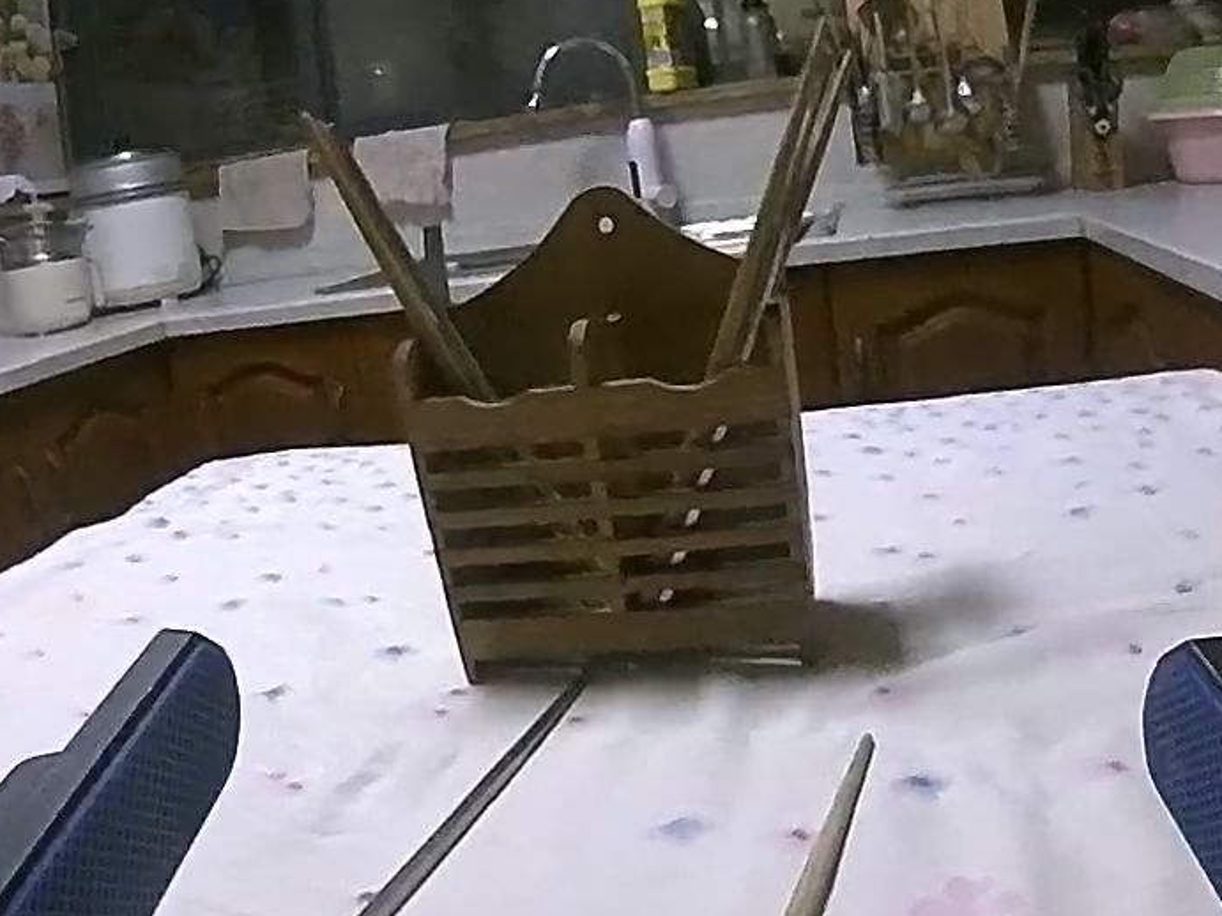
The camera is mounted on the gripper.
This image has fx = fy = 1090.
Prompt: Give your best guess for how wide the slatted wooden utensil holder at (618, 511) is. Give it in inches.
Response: 5.7

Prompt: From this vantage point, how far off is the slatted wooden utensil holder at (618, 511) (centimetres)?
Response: 39.7

